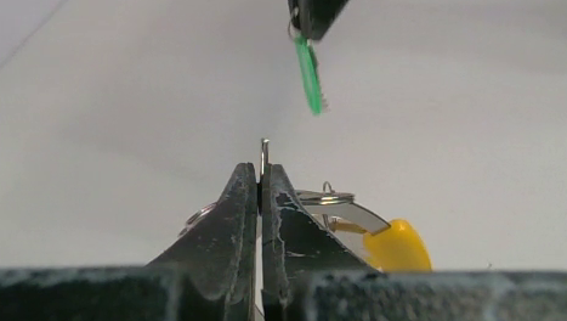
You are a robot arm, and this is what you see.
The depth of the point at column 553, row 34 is 45.9 cm.
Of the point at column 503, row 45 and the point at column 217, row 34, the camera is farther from the point at column 217, row 34.
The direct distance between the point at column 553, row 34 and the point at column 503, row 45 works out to 4.3 cm.
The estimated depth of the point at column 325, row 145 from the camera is 44.8 cm.
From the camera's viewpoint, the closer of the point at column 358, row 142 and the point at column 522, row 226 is the point at column 522, row 226.
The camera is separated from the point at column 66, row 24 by 70.2 cm.
